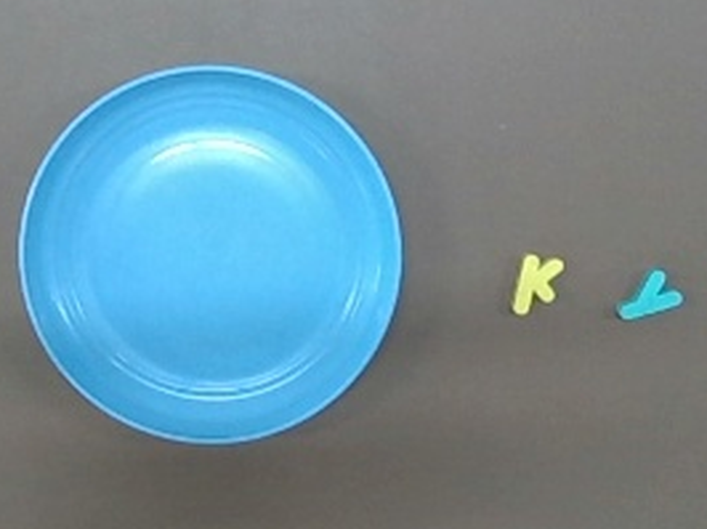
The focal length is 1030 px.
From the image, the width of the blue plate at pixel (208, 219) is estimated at 196 mm.
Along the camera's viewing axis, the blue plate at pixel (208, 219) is 549 mm out.
